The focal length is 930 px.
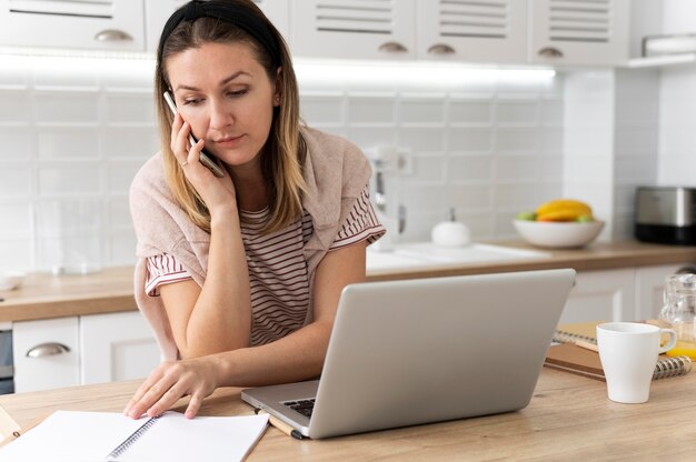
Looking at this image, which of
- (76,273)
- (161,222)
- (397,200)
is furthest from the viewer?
(397,200)

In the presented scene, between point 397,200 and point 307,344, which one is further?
point 397,200

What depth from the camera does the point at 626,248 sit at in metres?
3.37

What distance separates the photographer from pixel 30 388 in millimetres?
2348

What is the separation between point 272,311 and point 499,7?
178 centimetres

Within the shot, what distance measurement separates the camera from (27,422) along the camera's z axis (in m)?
1.25

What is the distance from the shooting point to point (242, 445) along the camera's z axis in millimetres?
1129

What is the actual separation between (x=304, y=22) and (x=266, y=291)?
1.30 m

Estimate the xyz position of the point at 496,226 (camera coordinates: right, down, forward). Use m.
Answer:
(0.59, -0.02, 3.68)

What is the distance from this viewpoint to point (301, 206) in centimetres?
181

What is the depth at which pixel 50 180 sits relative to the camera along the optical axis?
2.89 meters

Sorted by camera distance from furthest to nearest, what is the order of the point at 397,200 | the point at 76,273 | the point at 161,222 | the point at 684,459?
the point at 397,200 → the point at 76,273 → the point at 161,222 → the point at 684,459

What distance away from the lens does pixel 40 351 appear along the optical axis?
2328mm

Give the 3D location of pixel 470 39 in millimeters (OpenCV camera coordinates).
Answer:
(420, -656, 3172)

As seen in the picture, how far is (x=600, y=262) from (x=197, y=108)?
1867 millimetres

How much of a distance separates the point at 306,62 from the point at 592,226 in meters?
1.14

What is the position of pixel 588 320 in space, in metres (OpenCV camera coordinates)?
(0.82, 0.30, 3.14)

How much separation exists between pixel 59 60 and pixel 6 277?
76 cm

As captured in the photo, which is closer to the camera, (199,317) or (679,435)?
(679,435)

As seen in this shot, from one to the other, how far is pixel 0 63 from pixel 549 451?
7.43 ft

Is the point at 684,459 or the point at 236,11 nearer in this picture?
the point at 684,459

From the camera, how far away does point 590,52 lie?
3408 mm

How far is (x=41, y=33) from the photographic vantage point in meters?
2.54
